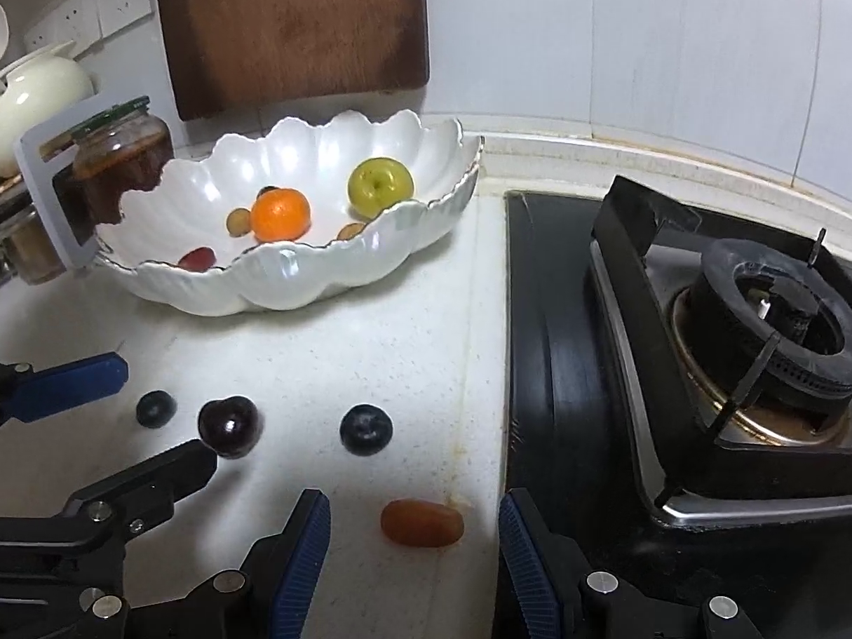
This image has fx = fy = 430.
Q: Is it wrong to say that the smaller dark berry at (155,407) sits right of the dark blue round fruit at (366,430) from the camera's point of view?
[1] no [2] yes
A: 2
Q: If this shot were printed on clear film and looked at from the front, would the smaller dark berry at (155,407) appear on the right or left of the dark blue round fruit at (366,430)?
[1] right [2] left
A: 2
